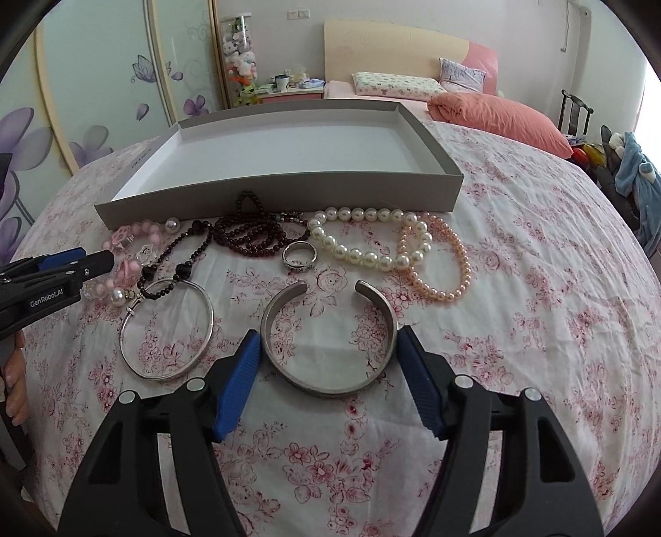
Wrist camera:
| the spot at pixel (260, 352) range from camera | 12 centimeters |
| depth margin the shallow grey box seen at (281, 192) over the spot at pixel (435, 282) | 2 centimeters |
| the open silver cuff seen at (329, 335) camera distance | 13 centimeters |
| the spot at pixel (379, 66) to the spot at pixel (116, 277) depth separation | 137 centimeters |
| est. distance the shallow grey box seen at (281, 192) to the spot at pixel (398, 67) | 212 centimeters |
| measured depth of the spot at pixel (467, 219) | 18 centimeters |
